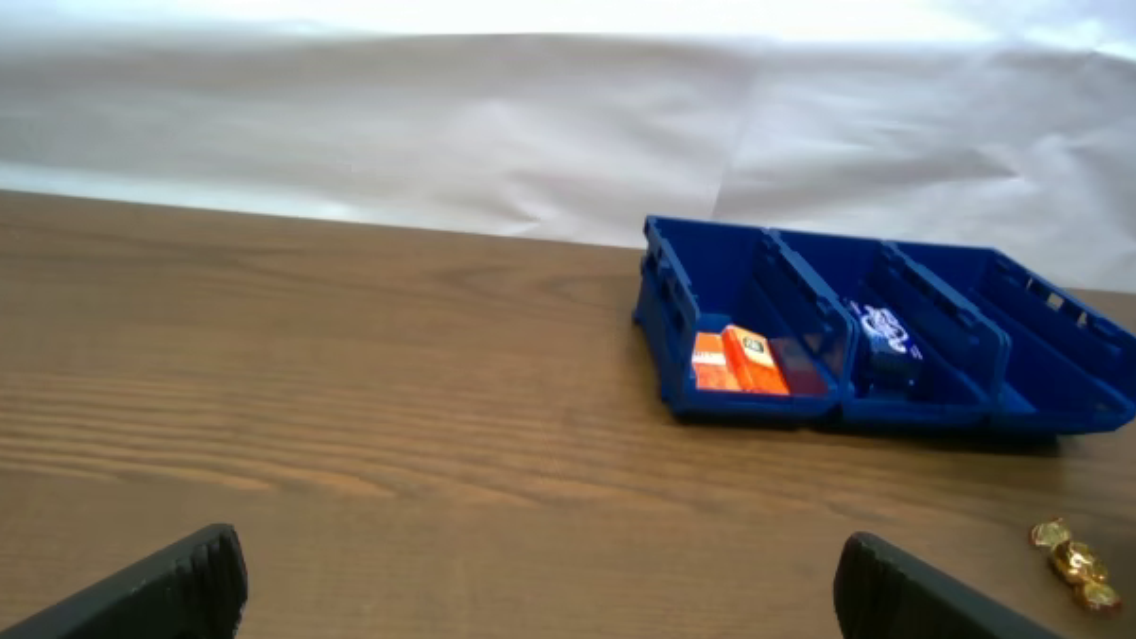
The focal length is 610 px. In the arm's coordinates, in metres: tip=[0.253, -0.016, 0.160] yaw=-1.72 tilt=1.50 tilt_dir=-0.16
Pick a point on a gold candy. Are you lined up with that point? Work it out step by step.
Gold candy: pixel (1076, 564)
Where the gripper would land if lowered vertically: below the picture
Gap right in the picture ~ 0.301 m
Gap up in the picture ~ 0.171 m
Picture right, in the arm's axes = (cos(yaw), sin(yaw)) = (cos(-1.72), sin(-1.72)) = (-0.149, -0.989)
Picture up, in the arm's axes = (-sin(yaw), cos(yaw)) = (0.989, -0.149)
Move = gap right * picture right + gap up * picture up = 0.301 * (-0.149, -0.989) + 0.171 * (0.989, -0.149) = (0.124, -0.323) m
Target = tip + move = (0.253, -0.016) + (0.124, -0.323) = (0.377, -0.339) m
Length of the move = sqrt(0.124**2 + (-0.323)**2) = 0.346 m
Lined up (within 0.02 m)? 0.346 >= 0.02, so no
